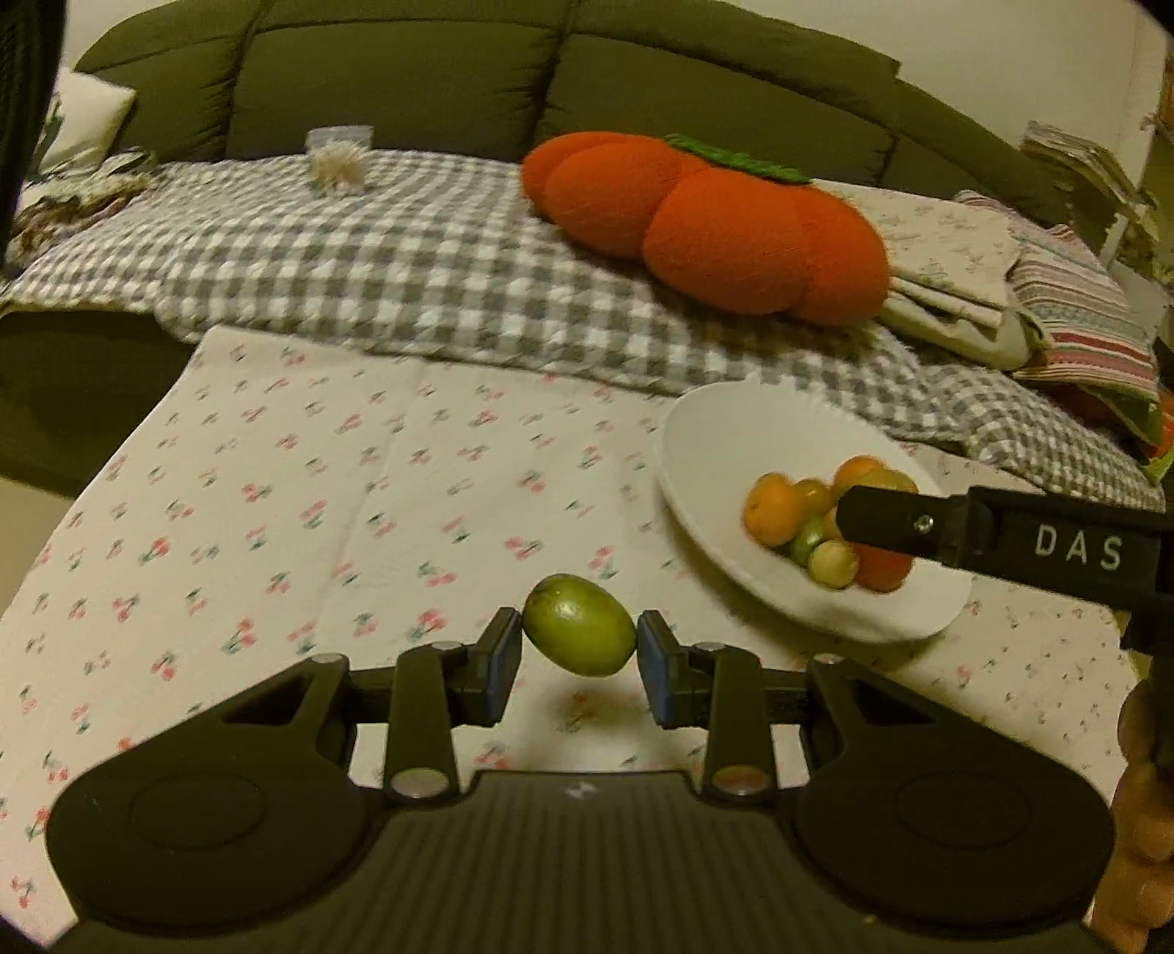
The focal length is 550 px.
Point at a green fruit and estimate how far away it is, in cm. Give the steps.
Location: (577, 624)
Edge pixels: (530, 593), (628, 659)
Size in the image = sqrt((628 - 530)^2 + (659 - 593)^2) = 118 px
True size ≈ 3.3 cm
Depth = focal length * true size / size in the image = 550 * 3.3 / 118 = 15.4 cm
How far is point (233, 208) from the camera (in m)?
0.445
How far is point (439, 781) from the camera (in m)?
0.061
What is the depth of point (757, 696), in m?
0.084
